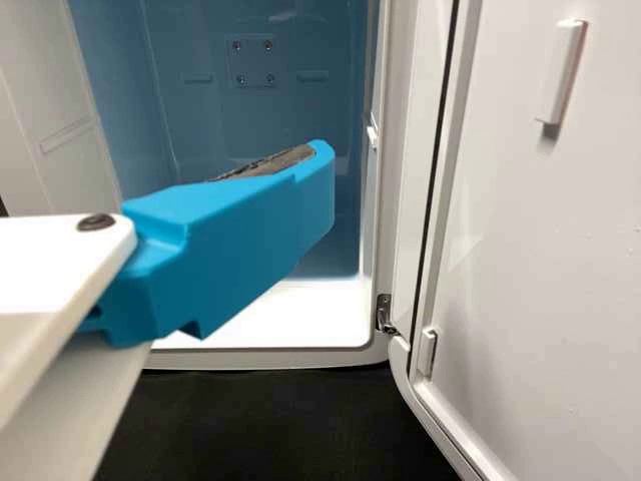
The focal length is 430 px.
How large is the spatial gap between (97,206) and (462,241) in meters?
0.263

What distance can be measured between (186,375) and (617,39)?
345 millimetres

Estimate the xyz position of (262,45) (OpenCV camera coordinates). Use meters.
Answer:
(-0.052, -0.189, 0.424)

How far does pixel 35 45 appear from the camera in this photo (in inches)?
10.34

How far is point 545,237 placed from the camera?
180 millimetres

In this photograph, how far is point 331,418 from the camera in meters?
0.317

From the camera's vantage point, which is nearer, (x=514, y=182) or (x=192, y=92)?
(x=514, y=182)

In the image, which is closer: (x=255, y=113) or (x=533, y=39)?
(x=533, y=39)

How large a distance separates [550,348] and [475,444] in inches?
3.88

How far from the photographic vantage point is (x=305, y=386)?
0.341 metres

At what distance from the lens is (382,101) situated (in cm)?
25.1

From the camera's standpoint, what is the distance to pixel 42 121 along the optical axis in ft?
0.886

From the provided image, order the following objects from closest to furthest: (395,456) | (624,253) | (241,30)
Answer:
(624,253) < (395,456) < (241,30)

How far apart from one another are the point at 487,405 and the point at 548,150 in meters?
0.143

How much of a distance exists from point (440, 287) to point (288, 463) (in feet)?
0.508

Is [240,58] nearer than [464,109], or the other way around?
[464,109]

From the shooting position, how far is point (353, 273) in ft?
1.361

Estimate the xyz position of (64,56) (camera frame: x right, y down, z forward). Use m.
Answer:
(-0.165, -0.121, 0.288)

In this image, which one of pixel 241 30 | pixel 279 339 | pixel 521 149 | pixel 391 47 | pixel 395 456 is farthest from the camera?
pixel 241 30

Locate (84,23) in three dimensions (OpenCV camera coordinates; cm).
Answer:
(-16.4, -15.4, 31.2)

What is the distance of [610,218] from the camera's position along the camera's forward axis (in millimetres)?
154

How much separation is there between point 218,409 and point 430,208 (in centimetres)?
21.8

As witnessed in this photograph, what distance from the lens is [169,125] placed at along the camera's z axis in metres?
0.464
